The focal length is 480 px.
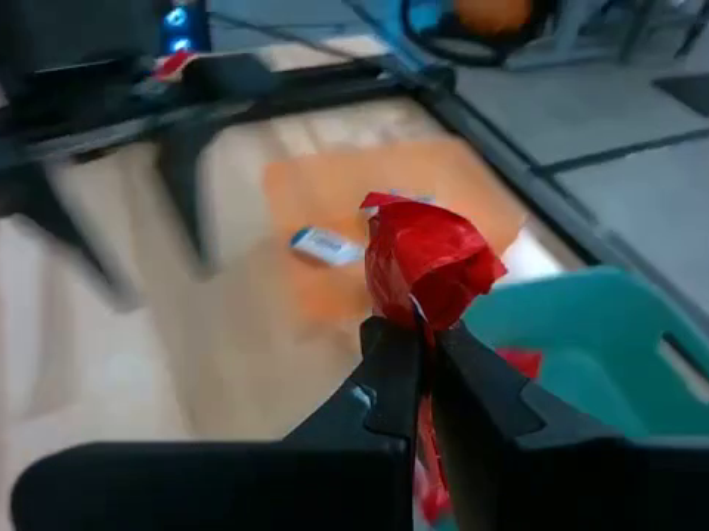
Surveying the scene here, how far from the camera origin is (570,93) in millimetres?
2534

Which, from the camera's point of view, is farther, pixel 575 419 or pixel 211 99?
pixel 211 99

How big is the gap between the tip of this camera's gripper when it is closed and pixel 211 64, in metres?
0.194

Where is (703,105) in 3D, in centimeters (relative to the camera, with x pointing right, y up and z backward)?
(191.1, 87.7, -249.2)

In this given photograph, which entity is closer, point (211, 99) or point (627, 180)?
point (211, 99)

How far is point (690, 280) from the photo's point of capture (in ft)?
5.312

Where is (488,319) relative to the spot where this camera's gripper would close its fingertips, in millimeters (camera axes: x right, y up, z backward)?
(69, -17, -201)

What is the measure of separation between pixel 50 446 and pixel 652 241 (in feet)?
6.477

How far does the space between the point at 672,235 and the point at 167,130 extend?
203.7 cm

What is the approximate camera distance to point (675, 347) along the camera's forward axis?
294 mm

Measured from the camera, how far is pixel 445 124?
56.5 centimetres

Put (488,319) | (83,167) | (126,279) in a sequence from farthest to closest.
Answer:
(83,167), (126,279), (488,319)

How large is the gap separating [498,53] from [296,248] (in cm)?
273.6

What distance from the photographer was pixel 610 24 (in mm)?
2999

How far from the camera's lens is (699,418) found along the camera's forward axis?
0.272m

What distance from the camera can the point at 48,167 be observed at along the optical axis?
0.202m

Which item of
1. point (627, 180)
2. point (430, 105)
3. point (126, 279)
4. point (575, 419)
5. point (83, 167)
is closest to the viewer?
point (575, 419)

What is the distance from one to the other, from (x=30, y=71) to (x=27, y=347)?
8.55 inches

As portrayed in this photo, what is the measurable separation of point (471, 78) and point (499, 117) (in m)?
0.395

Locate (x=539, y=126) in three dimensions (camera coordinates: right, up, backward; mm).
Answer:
(899, 676, -2277)

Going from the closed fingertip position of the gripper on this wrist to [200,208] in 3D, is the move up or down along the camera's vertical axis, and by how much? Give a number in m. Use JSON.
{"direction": "up", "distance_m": 0.046}

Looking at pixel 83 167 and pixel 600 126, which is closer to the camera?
pixel 83 167

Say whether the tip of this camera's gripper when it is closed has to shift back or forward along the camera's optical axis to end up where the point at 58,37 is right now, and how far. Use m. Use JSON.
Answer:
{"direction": "forward", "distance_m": 0.076}

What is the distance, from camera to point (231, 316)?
36.5 centimetres

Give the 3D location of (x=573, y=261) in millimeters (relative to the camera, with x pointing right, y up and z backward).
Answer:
(199, 3, -426)

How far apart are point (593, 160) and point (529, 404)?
7.696ft

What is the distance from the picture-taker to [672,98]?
2.577 m
